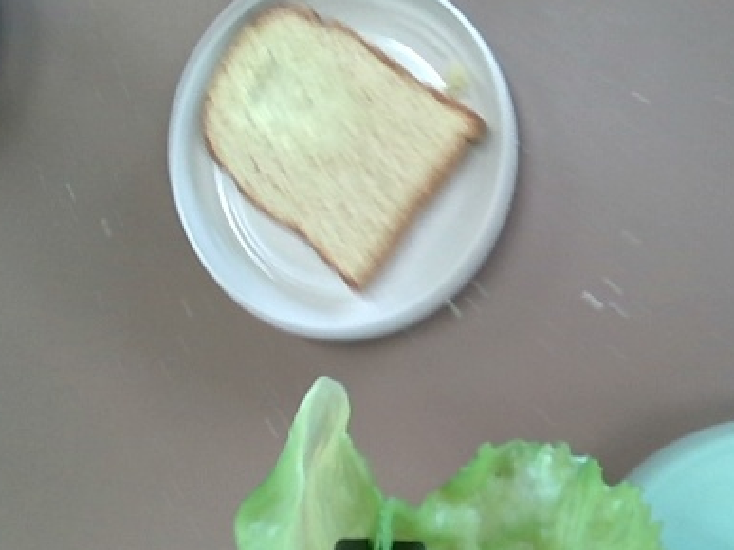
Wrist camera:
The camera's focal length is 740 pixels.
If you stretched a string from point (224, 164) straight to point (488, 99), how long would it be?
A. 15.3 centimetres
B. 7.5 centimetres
A
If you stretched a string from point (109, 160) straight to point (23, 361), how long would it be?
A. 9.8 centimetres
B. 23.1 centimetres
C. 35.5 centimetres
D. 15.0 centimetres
D
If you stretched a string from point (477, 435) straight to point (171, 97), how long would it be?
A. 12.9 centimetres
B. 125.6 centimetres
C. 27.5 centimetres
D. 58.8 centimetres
C
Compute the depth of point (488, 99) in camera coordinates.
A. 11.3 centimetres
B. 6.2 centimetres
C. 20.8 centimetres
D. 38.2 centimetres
D
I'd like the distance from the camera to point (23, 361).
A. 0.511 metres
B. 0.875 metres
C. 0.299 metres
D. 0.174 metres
A
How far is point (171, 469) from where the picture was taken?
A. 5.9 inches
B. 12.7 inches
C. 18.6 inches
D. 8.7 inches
C
